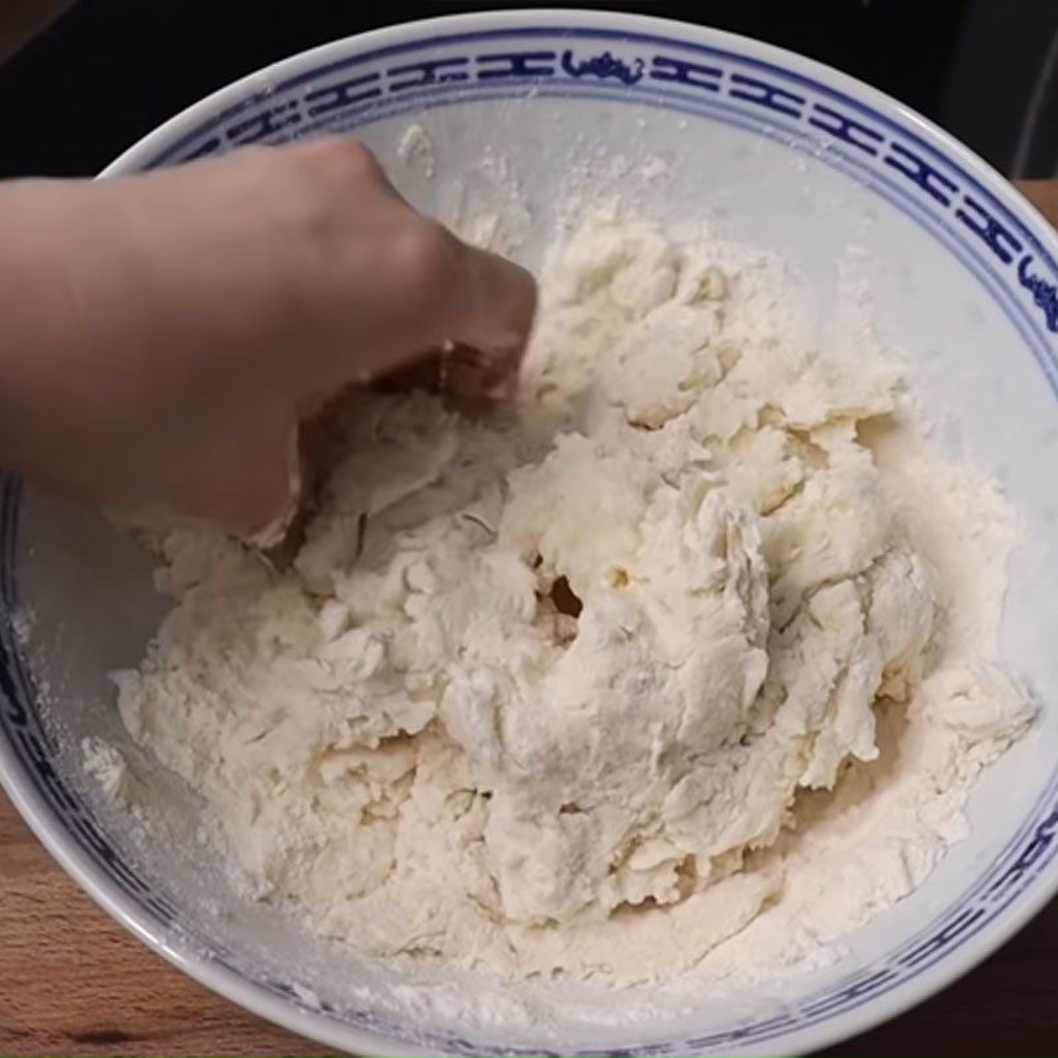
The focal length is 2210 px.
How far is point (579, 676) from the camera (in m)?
0.560
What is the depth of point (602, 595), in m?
0.575
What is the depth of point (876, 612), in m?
0.587
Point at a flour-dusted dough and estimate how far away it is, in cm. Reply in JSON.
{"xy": [565, 642], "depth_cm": 58.8}
